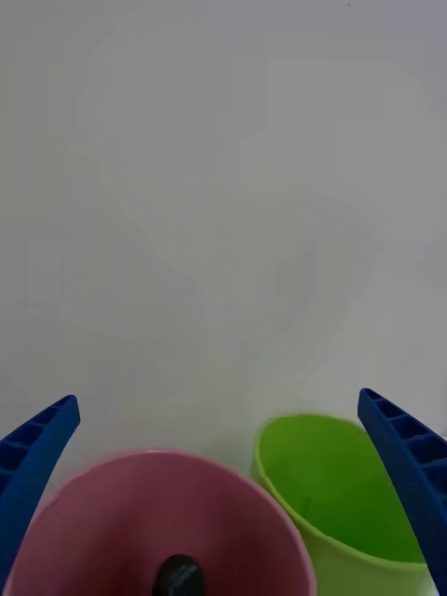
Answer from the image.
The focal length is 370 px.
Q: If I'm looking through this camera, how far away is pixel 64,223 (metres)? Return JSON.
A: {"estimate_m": 0.273}
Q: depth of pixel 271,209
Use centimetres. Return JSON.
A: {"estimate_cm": 33.9}
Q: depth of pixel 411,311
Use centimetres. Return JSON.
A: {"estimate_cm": 49.4}
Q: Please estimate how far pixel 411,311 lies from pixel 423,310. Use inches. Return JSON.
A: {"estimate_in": 1.0}
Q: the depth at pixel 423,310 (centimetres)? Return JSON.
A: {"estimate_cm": 50.5}
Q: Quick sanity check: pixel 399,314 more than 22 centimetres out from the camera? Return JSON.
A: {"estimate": true}
